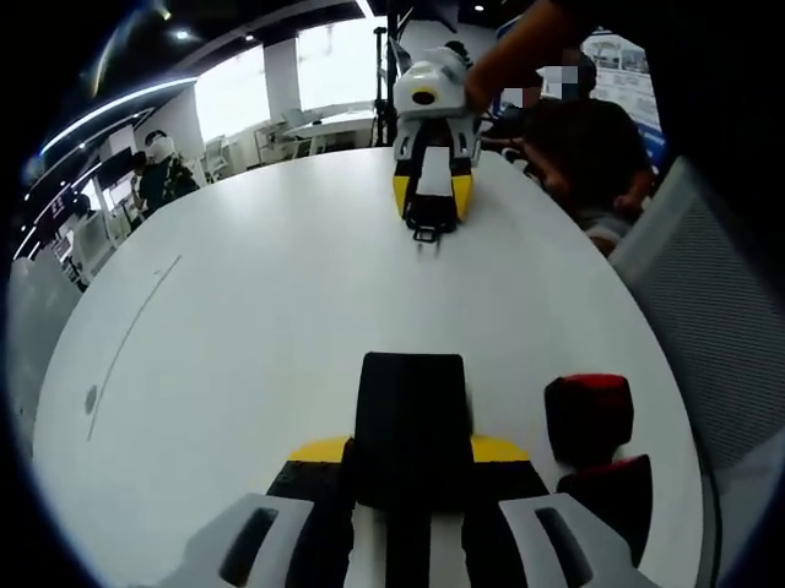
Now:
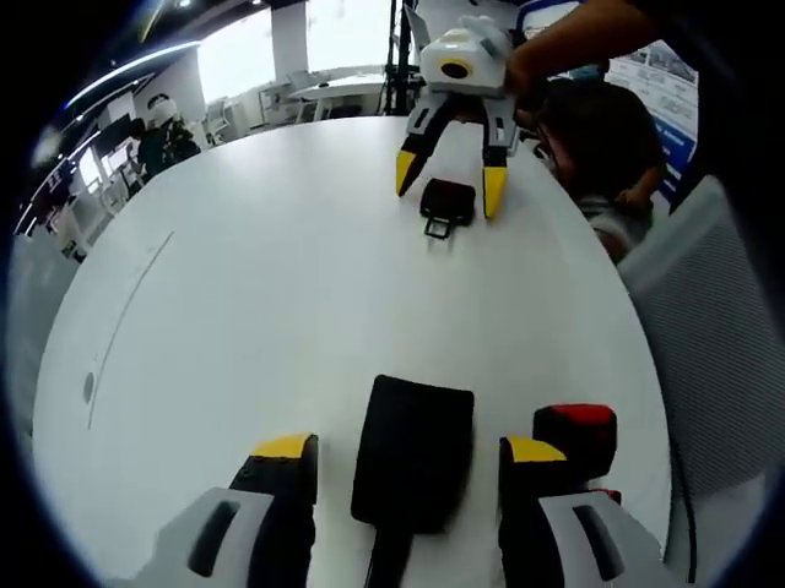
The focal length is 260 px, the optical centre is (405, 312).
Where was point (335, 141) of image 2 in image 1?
[329, 172]
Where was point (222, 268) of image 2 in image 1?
[228, 284]
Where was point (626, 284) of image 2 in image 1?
[615, 271]
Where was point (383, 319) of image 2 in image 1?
[380, 315]
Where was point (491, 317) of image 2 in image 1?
[483, 306]
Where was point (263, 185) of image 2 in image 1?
[263, 213]
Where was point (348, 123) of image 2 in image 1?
[341, 155]
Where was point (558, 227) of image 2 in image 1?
[542, 227]
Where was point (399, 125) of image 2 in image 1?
[387, 154]
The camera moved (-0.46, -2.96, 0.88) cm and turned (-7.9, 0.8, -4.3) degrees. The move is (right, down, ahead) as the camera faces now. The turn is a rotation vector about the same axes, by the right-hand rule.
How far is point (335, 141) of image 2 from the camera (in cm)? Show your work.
Match in image 1: (329, 172)
Lens distortion: too large to triangulate
Depth ≈ 38.2 cm
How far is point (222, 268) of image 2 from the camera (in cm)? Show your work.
Match in image 1: (228, 284)
Lens distortion: too large to triangulate
Depth ≈ 20.3 cm
